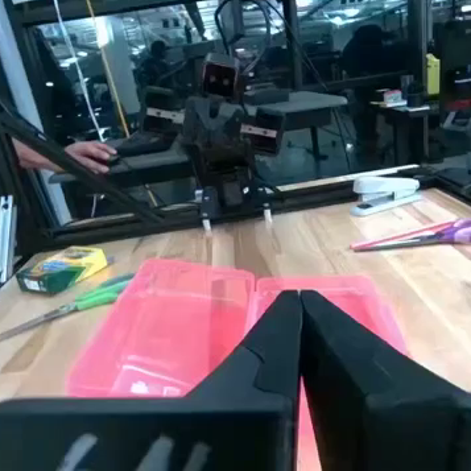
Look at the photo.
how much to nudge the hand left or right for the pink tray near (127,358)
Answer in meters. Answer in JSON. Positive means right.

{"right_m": -0.123}

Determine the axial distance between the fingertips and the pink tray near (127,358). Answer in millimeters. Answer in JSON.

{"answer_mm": 196}

